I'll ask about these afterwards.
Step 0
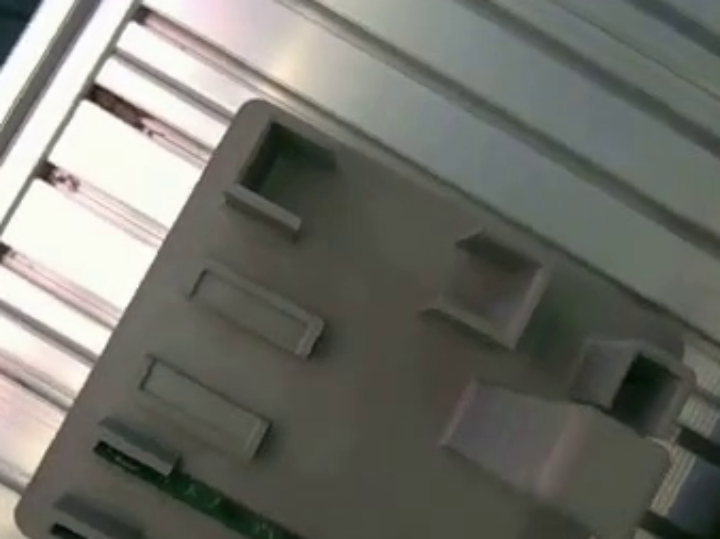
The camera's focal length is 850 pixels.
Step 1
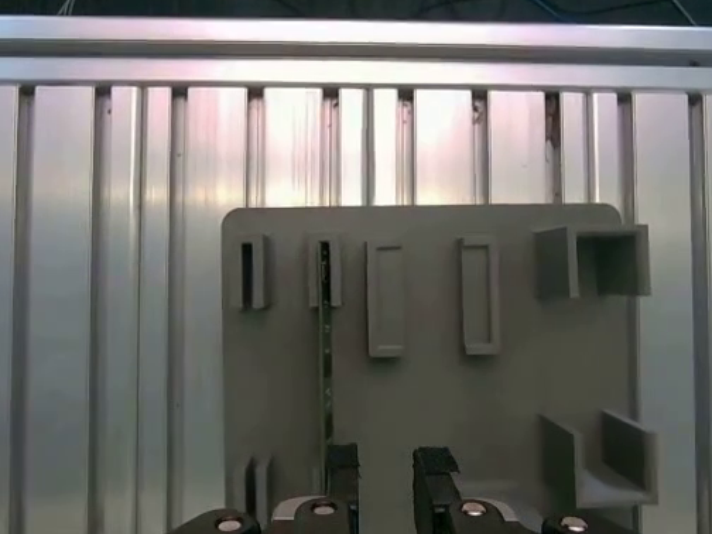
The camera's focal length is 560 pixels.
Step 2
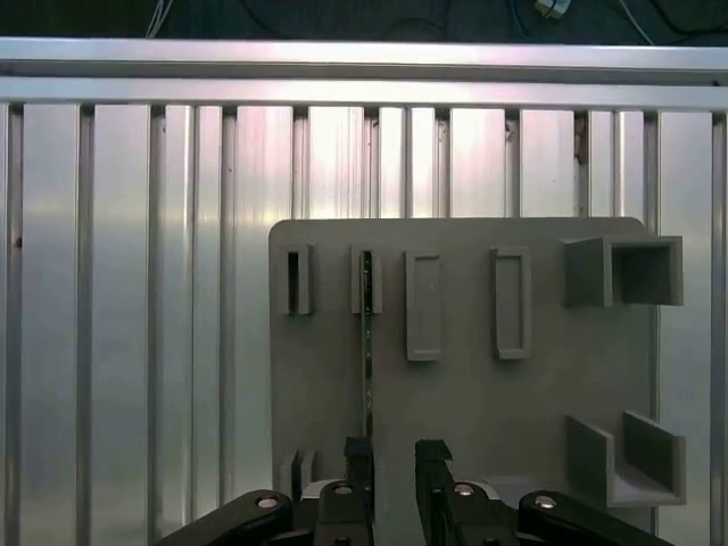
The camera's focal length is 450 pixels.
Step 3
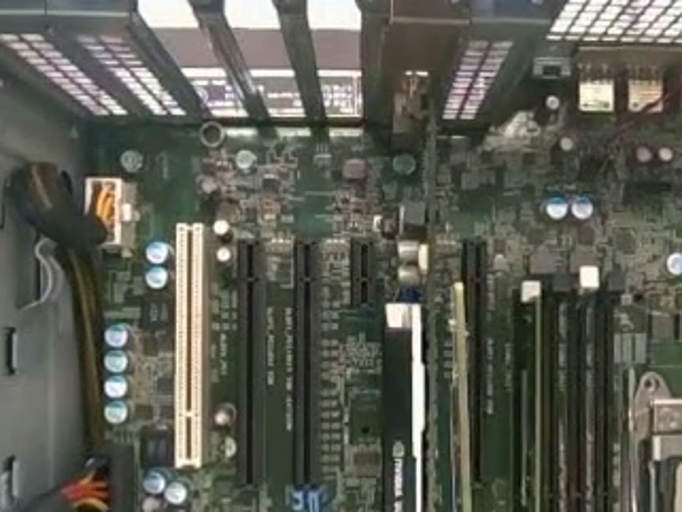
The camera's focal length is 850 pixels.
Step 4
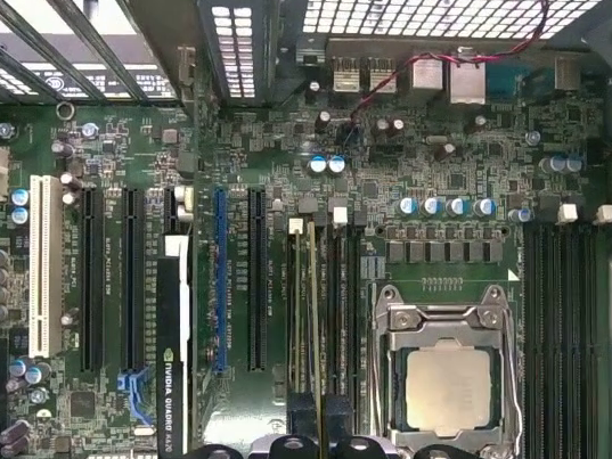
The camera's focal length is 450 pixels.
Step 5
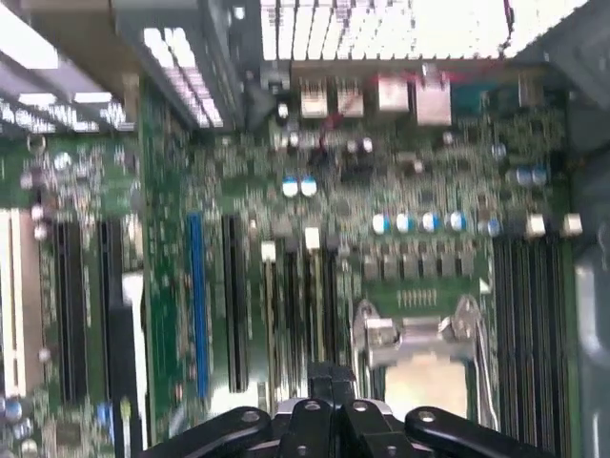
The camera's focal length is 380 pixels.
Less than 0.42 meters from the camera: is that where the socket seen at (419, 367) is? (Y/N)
Y
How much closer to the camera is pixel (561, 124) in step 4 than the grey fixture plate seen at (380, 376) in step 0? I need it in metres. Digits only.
0.108
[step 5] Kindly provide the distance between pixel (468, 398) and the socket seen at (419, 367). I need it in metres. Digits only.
0.032
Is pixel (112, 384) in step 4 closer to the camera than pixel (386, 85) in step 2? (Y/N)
Y
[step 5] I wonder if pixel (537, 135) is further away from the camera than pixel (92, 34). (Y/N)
Y
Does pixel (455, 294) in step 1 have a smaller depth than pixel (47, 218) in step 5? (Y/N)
N
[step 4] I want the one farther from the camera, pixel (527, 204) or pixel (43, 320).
pixel (527, 204)
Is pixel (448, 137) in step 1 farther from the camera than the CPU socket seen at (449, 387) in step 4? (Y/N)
Y
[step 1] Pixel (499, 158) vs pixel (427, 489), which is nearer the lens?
pixel (427, 489)
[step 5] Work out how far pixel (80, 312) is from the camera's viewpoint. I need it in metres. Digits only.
0.188
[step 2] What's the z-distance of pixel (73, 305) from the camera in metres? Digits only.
0.248
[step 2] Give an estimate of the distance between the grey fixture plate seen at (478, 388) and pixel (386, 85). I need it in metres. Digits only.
0.175
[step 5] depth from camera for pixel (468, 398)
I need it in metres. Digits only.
0.198
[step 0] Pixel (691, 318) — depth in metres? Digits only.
0.379
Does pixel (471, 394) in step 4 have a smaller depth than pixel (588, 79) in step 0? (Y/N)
Y
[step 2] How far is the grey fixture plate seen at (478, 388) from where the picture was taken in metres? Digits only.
0.244
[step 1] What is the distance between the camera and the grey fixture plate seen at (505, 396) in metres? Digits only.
0.288
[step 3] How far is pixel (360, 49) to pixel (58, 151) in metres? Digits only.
0.115
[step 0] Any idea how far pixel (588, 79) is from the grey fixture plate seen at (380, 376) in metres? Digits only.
0.160
